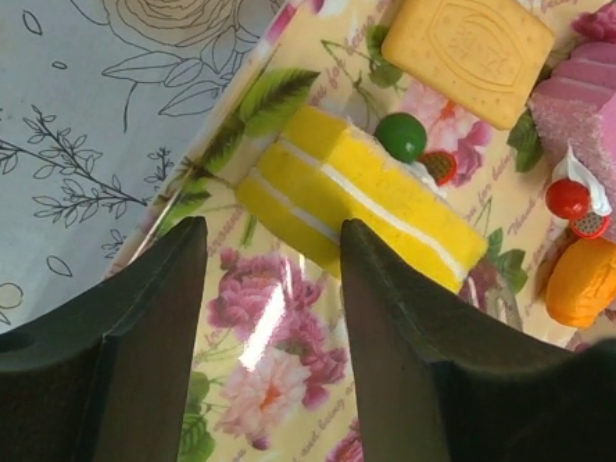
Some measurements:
Query: If this image is rotated 90 degrees clockwise, would the pink cake at (601, 106) end up above or below the gripper?
(A) below (B) above
Result: (A)
Query: If I tell you to grab whichever is farther left in the image, which do you take, the pink cake at (601, 106) or the yellow biscuit cake at (469, 43)?
(A) the yellow biscuit cake (B) the pink cake
Result: (A)
